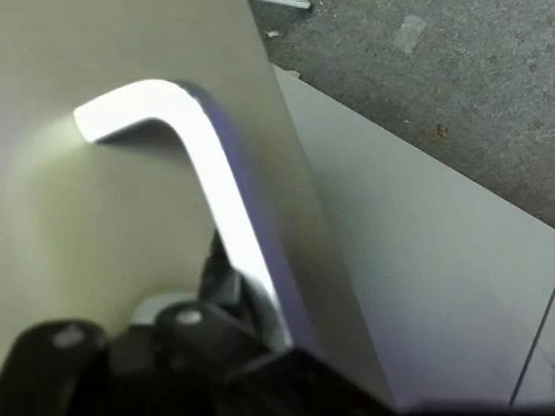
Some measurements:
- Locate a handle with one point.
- (219,177)
